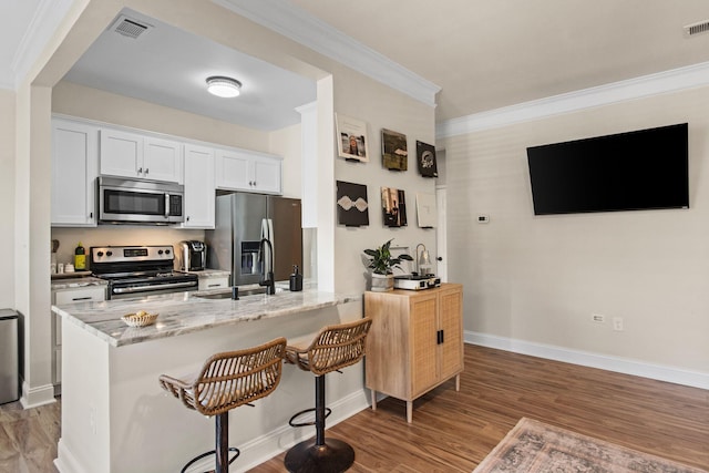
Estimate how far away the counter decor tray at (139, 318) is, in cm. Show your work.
Edge pixels: (120, 319), (158, 316)
Actual size ≈ 16.8 cm
Apparent size = √((158 − 120)² + (319 − 316)²) = 38 px
Focal length ≈ 390 px
Distance = focal length × actual size ÷ apparent size = 390 × 16.8 ÷ 38 = 172.4 cm
